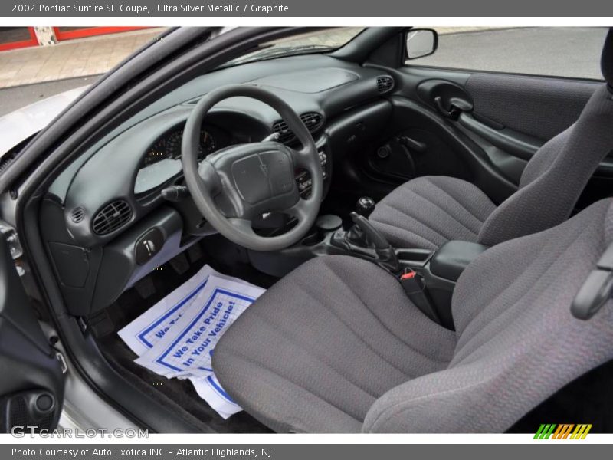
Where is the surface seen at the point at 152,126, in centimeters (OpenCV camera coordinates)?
(-45, -30, 152)

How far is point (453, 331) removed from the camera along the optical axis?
1.45 meters

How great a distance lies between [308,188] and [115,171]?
633mm

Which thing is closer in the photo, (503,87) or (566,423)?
(566,423)

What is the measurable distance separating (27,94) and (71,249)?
15.4 ft

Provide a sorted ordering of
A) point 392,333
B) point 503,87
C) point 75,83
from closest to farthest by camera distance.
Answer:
point 392,333
point 503,87
point 75,83

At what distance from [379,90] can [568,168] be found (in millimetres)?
1254

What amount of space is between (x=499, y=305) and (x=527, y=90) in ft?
4.66

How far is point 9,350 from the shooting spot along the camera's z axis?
120cm

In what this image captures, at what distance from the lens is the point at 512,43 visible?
3.07m

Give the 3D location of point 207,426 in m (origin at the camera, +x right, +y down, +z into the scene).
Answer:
(-0.30, 0.59, 1.57)

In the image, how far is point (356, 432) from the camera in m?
1.14

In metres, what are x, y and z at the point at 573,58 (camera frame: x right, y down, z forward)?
(1.19, -0.77, 2.34)

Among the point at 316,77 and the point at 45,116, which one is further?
the point at 316,77

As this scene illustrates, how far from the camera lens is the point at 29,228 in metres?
1.30

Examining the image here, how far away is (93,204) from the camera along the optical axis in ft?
4.34

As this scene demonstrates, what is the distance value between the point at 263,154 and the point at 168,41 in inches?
20.6

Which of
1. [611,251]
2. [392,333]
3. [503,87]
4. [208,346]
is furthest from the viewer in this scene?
[503,87]

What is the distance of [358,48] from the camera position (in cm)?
246

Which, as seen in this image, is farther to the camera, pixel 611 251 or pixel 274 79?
pixel 274 79

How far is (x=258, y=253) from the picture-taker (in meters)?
2.15

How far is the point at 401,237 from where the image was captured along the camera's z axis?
176 cm

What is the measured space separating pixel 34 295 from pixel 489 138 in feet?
6.01
